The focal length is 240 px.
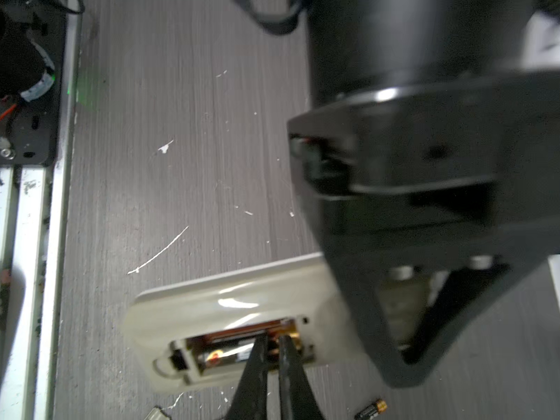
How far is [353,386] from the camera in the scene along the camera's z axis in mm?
296

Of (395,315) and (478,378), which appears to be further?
(478,378)

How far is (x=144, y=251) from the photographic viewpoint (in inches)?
10.55

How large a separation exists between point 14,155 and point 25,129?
2.9 cm

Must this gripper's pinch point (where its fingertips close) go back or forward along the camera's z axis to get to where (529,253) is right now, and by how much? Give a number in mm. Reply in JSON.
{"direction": "back", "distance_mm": 30}

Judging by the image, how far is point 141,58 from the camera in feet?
1.009

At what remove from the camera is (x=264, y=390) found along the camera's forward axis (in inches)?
2.89

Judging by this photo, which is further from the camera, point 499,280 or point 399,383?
point 399,383

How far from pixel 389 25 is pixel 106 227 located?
31.2 centimetres

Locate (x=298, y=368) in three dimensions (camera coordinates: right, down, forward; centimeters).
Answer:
(0.6, 4.6, 7.2)

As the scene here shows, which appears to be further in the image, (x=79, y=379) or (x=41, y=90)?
(x=41, y=90)

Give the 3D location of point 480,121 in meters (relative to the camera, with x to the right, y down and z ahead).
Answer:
(0.027, -0.011, 0.032)

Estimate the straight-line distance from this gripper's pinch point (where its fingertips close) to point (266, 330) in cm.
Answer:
0.6

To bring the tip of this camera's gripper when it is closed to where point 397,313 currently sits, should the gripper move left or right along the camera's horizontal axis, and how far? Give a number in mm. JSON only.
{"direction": "right", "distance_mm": 47}

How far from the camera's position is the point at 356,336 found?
95 millimetres

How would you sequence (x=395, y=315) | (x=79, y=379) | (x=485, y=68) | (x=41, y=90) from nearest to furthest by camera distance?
(x=485, y=68) < (x=395, y=315) < (x=79, y=379) < (x=41, y=90)

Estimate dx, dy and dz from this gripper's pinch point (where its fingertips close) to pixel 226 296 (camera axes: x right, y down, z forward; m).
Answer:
(-0.017, -0.020, -0.004)

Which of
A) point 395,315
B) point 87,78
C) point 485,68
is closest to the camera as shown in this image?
point 485,68

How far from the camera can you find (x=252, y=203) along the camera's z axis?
0.307m

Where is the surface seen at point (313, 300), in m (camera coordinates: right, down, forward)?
(0.013, 0.032, 0.089)

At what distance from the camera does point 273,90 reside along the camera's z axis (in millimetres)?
344

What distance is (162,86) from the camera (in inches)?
12.11

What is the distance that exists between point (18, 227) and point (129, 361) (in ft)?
0.588

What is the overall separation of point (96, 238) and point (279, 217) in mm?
213

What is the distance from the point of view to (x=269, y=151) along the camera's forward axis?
0.326m

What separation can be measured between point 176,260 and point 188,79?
0.739 feet

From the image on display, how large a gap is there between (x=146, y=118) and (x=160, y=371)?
28.8 centimetres
